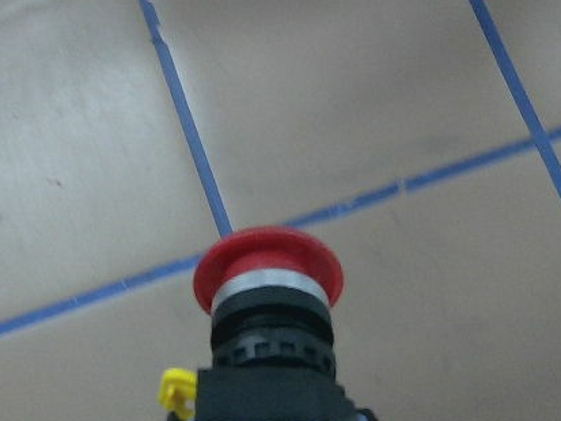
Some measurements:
Please report the distance between the lens and point 311,48. A rough figure will do. Spell it out.
four hundred ninety-two millimetres
Quick one: depth of point 146,258? A rough figure will do. Spell it out.
four hundred sixty-four millimetres
depth of point 48,31 relative to point 241,249, how much more
A rough figure will do. Spell it out.
three hundred twenty-eight millimetres
Find the depth of point 342,163. A rough figure will do. Spell it out.
four hundred seventy-five millimetres
